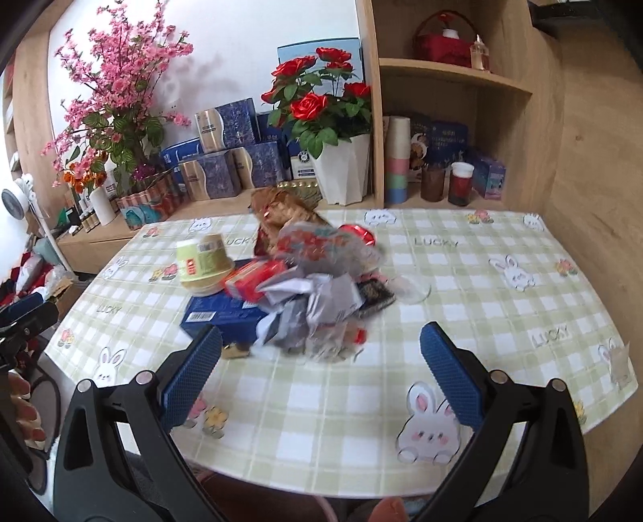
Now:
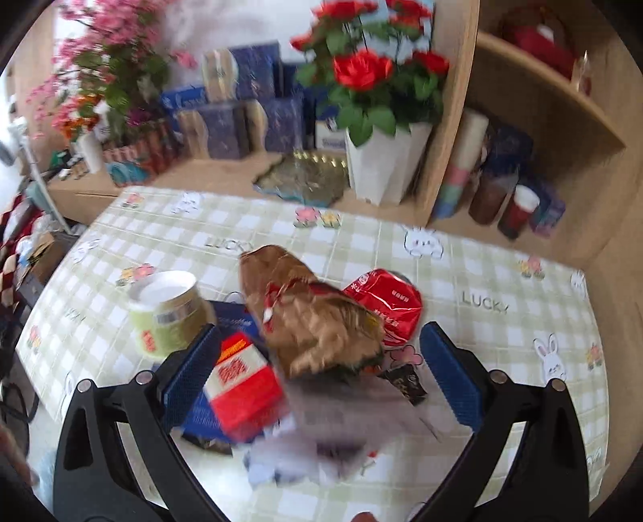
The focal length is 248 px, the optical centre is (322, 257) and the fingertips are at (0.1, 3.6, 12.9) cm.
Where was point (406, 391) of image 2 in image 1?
[377, 292]
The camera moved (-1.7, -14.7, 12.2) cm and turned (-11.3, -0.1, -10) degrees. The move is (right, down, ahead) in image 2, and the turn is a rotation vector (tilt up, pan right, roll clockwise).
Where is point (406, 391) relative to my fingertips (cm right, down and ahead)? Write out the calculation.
Same point in image 1: (377, 292)
Lens distortion: too large to triangulate
Depth ~ 22.3 cm
Right of the camera ~ 8.9 cm
Down from the camera ~ 14.1 cm
From the fingertips = (right, down, depth) - fingertips = (8.9, 14.1, 22.3) - (0.1, 3.6, 12.9) = (8.8, 10.5, 9.4) cm
Between the fingers? no
